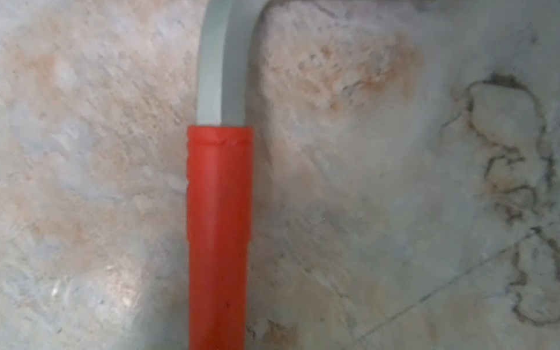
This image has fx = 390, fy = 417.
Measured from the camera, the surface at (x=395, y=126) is 92 mm away.
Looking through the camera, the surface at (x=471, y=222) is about 98 mm away.
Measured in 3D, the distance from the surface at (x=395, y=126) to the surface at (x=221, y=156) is 40 mm.
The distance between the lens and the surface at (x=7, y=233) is 82 mm.
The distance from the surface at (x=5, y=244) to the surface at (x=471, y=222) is 109 mm.
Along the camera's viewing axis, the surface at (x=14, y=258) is 83 mm out.
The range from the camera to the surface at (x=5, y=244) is 82 mm.
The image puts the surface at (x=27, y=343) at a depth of 86 mm.
